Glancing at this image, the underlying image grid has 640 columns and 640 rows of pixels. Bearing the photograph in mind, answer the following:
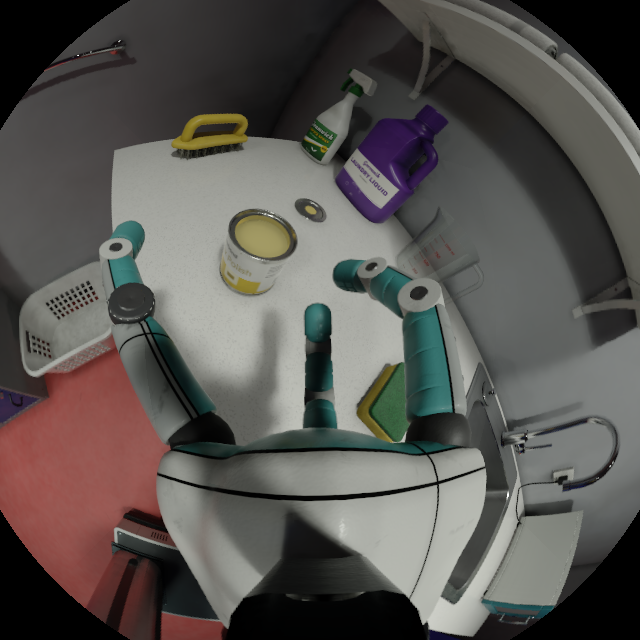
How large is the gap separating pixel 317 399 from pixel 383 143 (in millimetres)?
464

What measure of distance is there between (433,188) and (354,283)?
522 millimetres

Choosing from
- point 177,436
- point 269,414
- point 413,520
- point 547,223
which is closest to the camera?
point 413,520

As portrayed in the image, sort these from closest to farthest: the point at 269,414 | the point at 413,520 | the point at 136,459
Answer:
1. the point at 413,520
2. the point at 269,414
3. the point at 136,459

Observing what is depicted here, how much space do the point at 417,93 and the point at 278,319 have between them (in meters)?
0.650

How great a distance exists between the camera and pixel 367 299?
34.9cm

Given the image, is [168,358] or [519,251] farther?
[519,251]

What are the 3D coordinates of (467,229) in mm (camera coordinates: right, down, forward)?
(353, -216, 425)

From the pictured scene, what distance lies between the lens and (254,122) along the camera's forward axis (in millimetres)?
621

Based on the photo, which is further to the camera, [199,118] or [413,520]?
[199,118]

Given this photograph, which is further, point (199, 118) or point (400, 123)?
point (400, 123)

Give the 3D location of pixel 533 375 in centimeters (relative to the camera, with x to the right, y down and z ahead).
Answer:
(57.1, 14.8, 39.2)

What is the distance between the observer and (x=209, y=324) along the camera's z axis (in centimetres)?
21.7

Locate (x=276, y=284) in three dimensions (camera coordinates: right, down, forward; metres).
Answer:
(-0.055, -0.045, 0.278)

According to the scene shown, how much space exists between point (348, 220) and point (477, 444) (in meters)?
0.677

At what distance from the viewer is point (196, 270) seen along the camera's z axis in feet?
0.757

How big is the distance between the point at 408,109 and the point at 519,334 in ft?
2.115

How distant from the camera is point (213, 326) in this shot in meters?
0.218

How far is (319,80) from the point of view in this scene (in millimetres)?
460

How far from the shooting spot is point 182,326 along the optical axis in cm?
20.1

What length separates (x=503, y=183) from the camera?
310mm

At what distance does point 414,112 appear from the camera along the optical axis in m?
0.361

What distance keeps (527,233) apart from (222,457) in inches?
23.43
